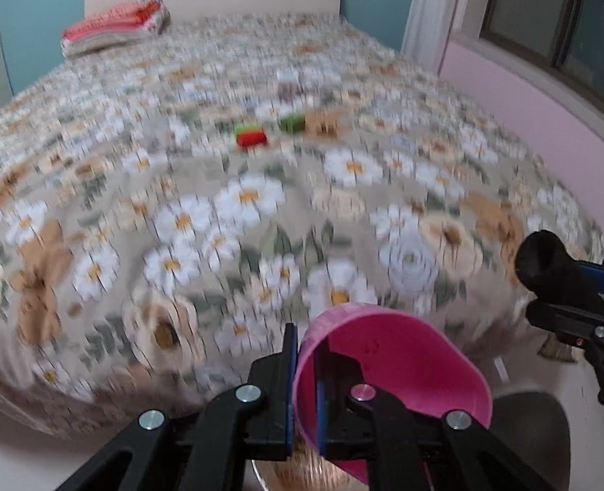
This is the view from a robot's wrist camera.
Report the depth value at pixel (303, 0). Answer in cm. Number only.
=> 157
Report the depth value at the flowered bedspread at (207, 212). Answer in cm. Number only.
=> 33
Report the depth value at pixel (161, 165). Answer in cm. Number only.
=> 39
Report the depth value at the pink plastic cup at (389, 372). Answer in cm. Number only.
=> 12
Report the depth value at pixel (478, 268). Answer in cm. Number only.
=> 32
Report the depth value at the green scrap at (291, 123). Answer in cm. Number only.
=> 47
